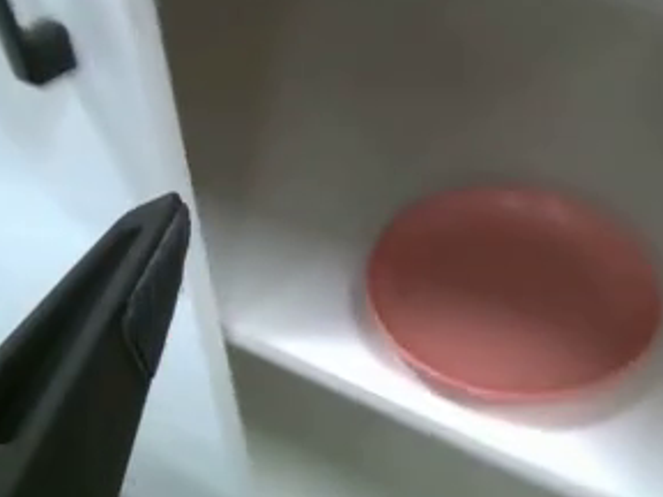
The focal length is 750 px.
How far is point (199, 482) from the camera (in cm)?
53.5
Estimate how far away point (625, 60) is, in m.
0.597
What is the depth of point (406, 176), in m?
0.501
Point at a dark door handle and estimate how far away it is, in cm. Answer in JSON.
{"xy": [33, 65], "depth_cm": 27.5}
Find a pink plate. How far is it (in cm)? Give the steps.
Position in the image: (514, 291)
Endpoints: (369, 293), (659, 293)
Size in pixels = 659 − 369 = 290 px
Physical size ≈ 15.9 cm
Depth = focal length × physical size / size in pixels = 750 × 15.9 / 290 = 41.1 cm
